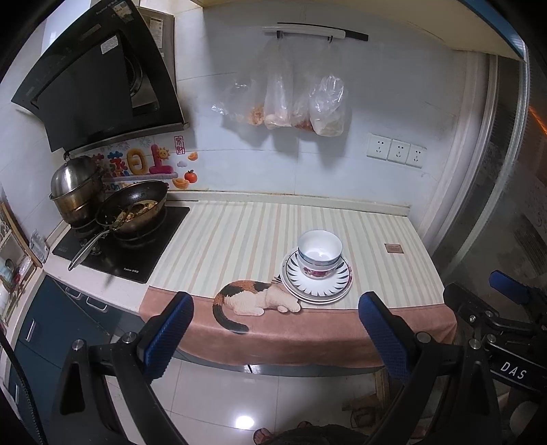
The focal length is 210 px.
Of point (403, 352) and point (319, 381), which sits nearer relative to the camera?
point (403, 352)

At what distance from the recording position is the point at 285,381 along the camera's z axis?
0.957 metres

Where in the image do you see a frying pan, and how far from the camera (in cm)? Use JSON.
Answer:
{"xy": [133, 209], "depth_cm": 69.0}

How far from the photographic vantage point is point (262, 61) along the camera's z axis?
1.555 ft

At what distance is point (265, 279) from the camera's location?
1.924ft

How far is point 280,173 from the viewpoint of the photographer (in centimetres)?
79.6

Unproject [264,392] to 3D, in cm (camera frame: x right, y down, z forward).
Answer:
(-5.9, 87.2, 90.8)

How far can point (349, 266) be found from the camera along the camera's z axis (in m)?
0.576

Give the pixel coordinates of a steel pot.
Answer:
[77,188]

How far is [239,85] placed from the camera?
50.2 centimetres

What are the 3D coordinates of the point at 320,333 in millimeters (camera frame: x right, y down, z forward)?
(111, 246, 464)

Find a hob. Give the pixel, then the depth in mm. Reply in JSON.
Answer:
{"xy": [123, 250], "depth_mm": 630}

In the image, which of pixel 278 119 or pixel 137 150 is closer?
pixel 278 119

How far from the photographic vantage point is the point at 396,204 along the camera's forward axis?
2.731 ft

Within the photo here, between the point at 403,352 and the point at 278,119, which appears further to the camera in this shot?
the point at 278,119

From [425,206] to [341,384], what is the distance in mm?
1040

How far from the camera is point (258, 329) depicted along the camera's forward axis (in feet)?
1.543

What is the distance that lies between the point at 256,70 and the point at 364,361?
0.948 metres

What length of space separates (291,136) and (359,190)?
1.170 feet

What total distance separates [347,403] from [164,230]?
1274mm
